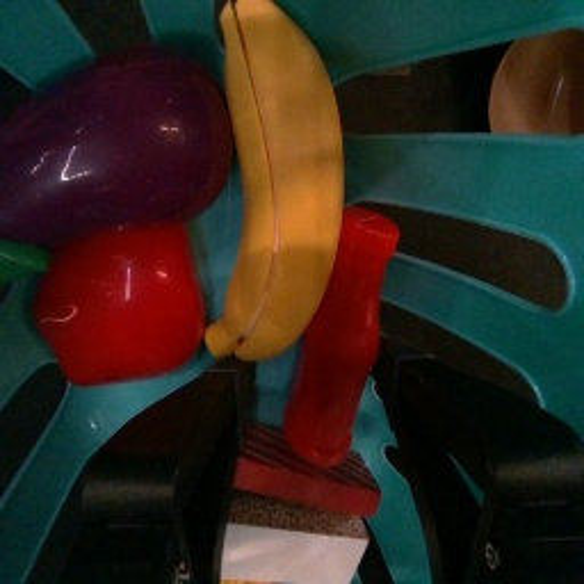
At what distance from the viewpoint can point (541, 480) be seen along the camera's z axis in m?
0.071

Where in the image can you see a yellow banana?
(279, 174)

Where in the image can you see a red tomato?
(115, 309)

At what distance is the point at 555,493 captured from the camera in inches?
2.81

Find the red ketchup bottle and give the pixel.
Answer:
(338, 343)

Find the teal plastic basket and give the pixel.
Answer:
(491, 217)

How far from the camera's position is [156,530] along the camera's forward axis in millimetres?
69

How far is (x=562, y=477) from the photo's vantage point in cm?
7.2

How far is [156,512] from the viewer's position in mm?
69

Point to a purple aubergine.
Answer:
(115, 142)
